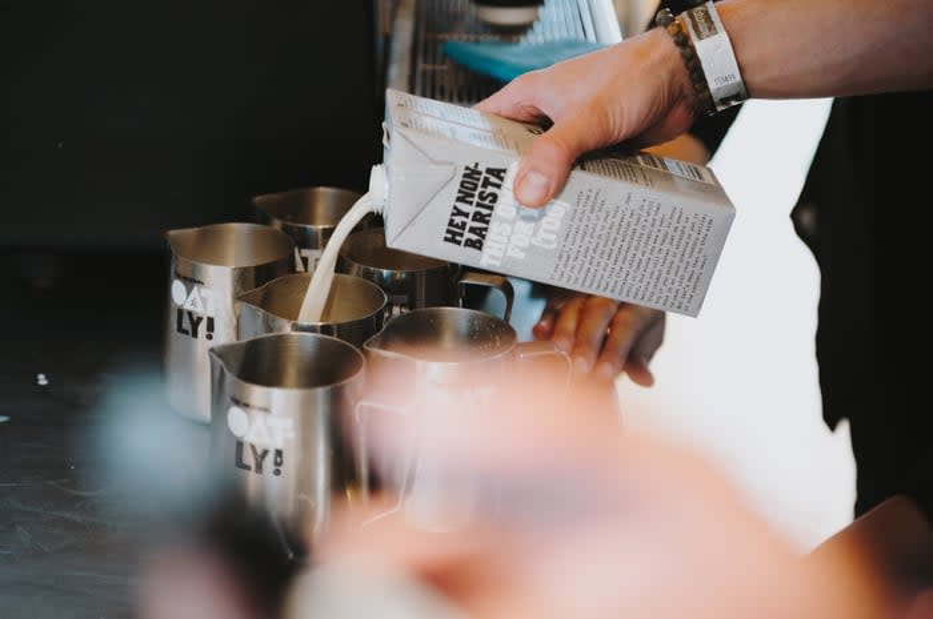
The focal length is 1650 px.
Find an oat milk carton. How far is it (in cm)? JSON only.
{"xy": [557, 238], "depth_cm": 90.2}
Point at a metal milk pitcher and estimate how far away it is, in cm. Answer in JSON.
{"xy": [287, 427], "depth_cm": 83.9}
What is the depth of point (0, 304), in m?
1.165
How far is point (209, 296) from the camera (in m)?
0.976
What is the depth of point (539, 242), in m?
0.899
